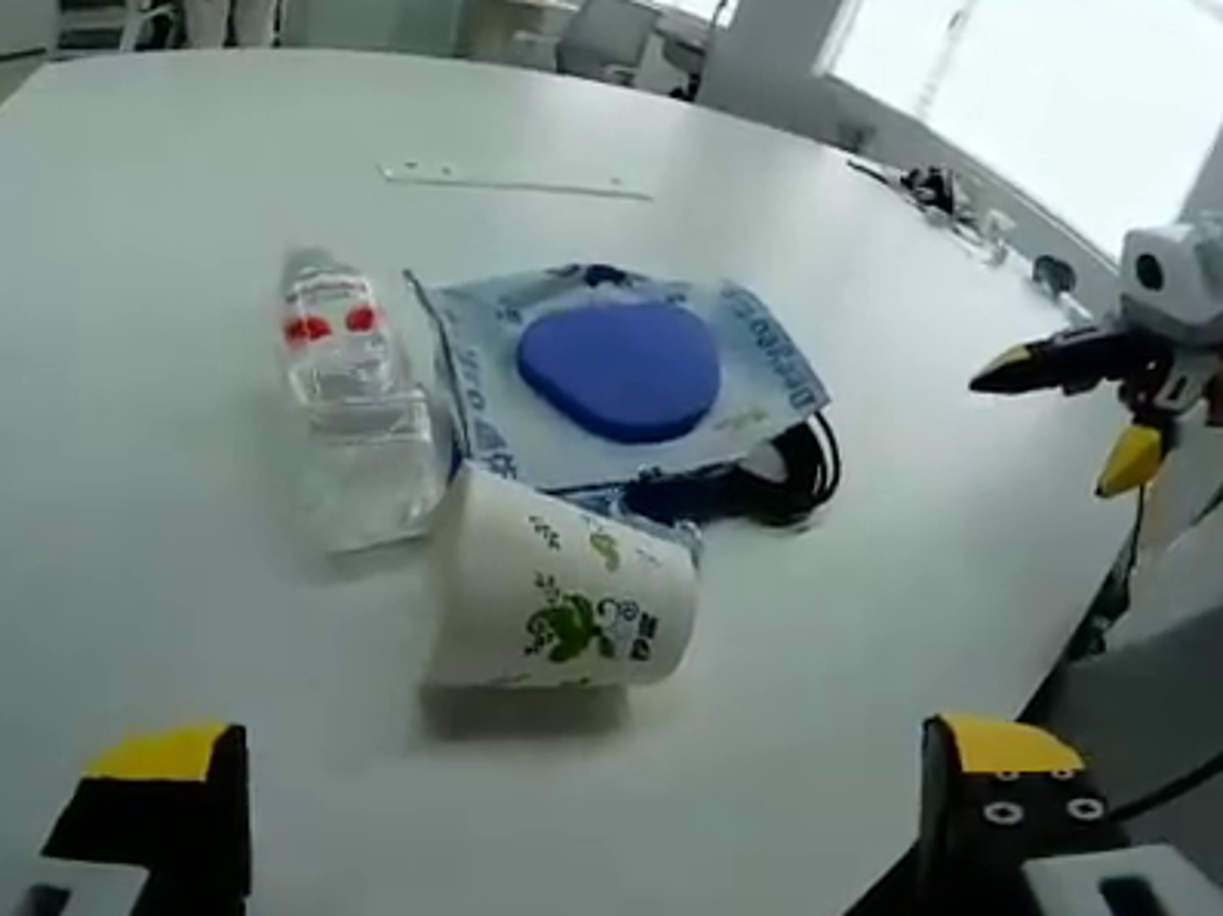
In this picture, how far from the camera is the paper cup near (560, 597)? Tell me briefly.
188 mm, roughly.
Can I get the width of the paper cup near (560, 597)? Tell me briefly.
Maybe 57 mm.
